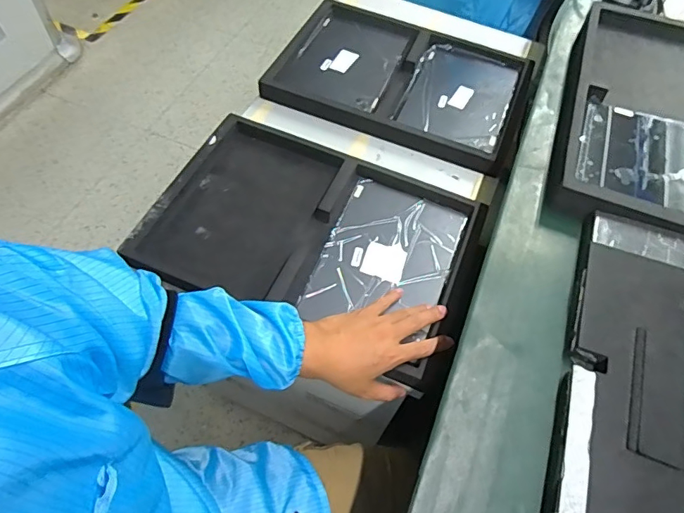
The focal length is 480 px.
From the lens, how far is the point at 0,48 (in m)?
1.38

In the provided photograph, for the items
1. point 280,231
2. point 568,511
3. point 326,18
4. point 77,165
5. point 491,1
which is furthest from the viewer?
point 77,165

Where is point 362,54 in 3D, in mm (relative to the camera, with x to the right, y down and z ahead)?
(36, -367, 880)

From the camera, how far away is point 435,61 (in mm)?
891

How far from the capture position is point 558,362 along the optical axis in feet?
1.57

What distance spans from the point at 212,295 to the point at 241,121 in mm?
367

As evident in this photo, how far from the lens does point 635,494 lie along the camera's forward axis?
0.39 meters

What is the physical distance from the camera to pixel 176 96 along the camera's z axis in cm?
158.9

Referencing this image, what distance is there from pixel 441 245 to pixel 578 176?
7.50 inches

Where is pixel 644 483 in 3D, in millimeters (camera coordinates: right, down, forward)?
(250, 188, 392)

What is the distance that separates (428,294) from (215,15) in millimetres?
1607

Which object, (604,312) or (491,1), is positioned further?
(491,1)

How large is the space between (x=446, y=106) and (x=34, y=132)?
1.26 metres

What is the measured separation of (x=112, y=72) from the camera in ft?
5.20

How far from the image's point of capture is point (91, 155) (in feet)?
4.70

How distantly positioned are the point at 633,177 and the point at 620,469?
0.36 meters

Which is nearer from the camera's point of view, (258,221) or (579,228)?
(579,228)

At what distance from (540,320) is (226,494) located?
15.41 inches

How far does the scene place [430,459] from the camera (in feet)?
1.39

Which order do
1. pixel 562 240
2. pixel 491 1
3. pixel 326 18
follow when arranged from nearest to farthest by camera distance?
pixel 562 240 → pixel 326 18 → pixel 491 1

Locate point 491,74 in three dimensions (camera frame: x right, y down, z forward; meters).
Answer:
(0.270, -0.327, 0.873)

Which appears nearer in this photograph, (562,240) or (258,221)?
(562,240)

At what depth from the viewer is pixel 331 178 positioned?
0.72 m
